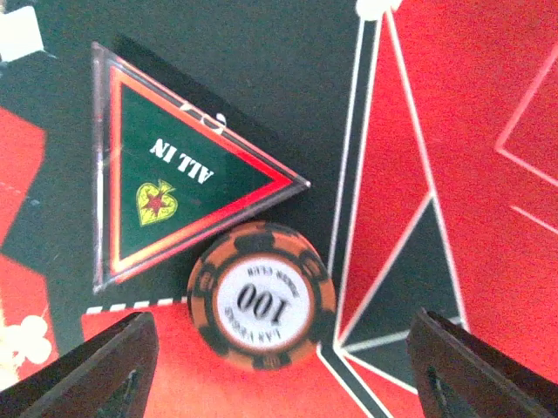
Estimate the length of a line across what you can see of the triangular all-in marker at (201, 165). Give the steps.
Physical size ≈ 5.8 cm
Endpoints: (96, 167), (284, 165)
Size in pixels = √((284 - 96)² + (167 - 165)²) = 188 px
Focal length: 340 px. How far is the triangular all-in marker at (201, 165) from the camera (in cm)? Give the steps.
Depth = focal length × physical size / size in pixels = 340 × 5.8 / 188 = 10.5 cm
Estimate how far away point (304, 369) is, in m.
0.112
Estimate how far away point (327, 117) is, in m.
0.104
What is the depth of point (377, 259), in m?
0.108
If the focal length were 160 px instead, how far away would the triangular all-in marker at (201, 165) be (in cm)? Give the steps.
Depth = focal length × physical size / size in pixels = 160 × 5.8 / 188 = 4.9 cm
